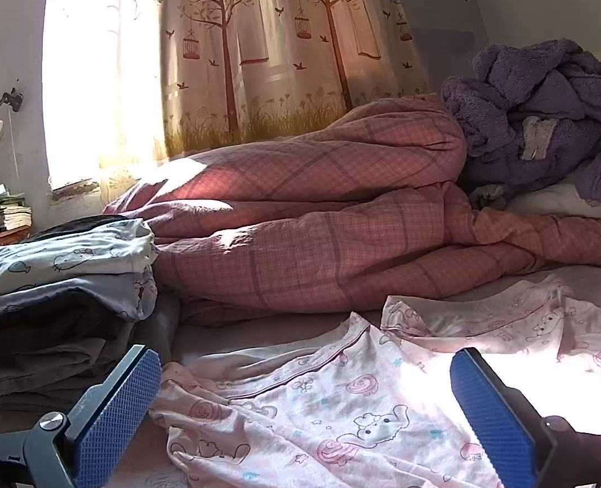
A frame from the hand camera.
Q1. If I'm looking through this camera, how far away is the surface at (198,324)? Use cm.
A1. 49.8 cm

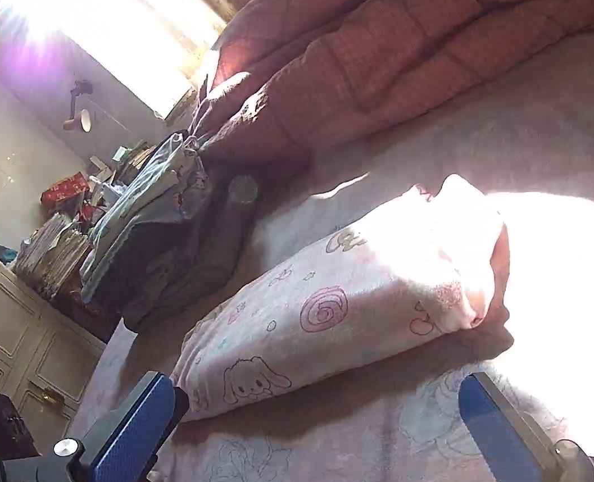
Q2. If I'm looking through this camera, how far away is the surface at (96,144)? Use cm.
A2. 175.2 cm

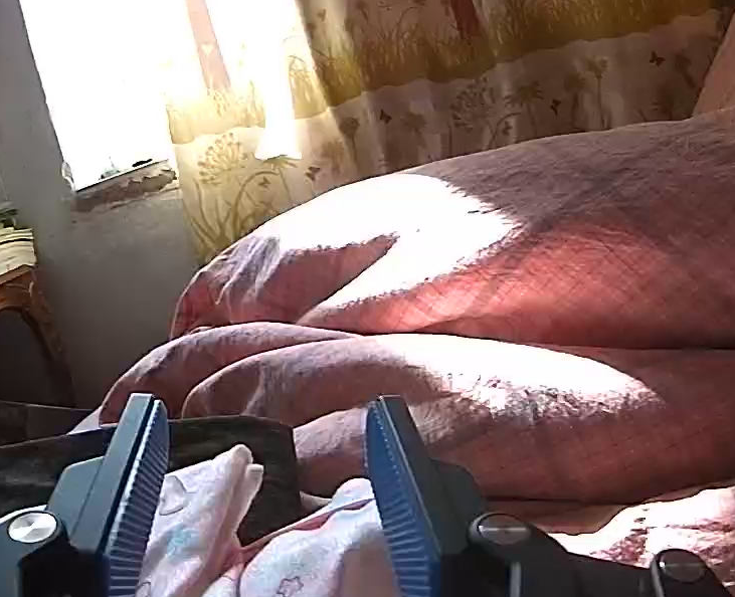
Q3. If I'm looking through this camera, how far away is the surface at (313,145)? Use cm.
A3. 103.7 cm

